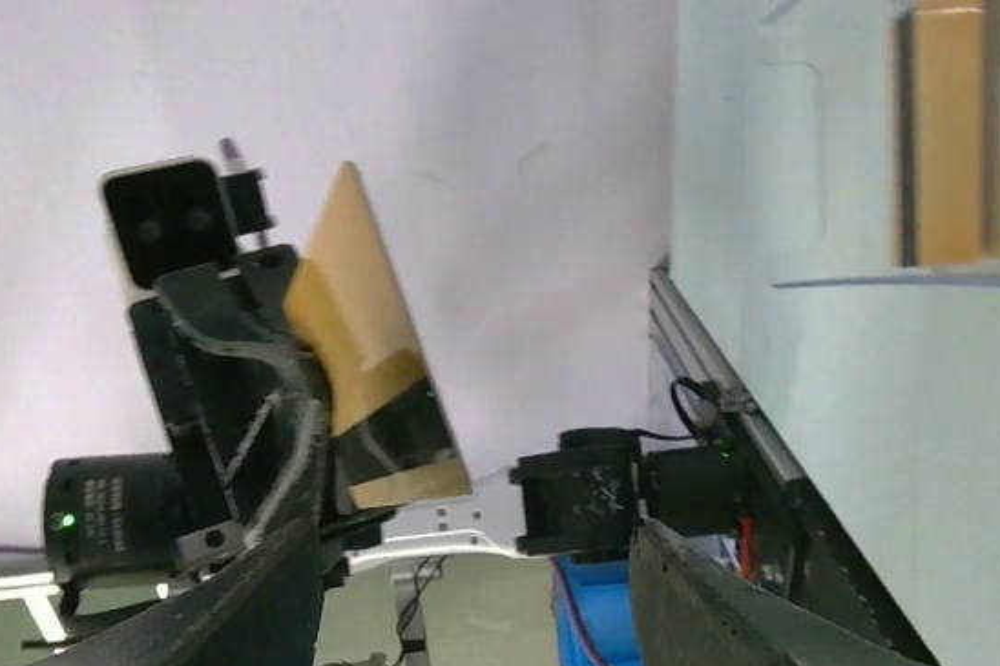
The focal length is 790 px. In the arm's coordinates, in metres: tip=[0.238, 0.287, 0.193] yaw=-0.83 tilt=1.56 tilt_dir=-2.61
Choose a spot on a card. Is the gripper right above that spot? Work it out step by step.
Card: at (364, 345)
Going straight down, the gripper lands: right of the image
Gap right in the image ~ -0.029 m
Gap up in the image ~ -0.022 m
Image right, in the arm's axes = (cos(yaw), sin(yaw)) = (cos(-0.83), sin(-0.83)) = (0.675, -0.738)
Image up, in the arm's axes = (-sin(yaw), cos(yaw)) = (0.738, 0.675)
Move = gap right * image right + gap up * image up = -0.029 * (0.675, -0.738) + (-0.022) * (0.738, 0.675) = (-0.036, 0.007) m
New position = tip + move = (0.238, 0.287) + (-0.036, 0.007) = (0.202, 0.294) m
Length of the move = sqrt((-0.036)**2 + 0.007**2) = 0.037 m
Lined up (within 0.02 m)? 0.037 >= 0.02, so no
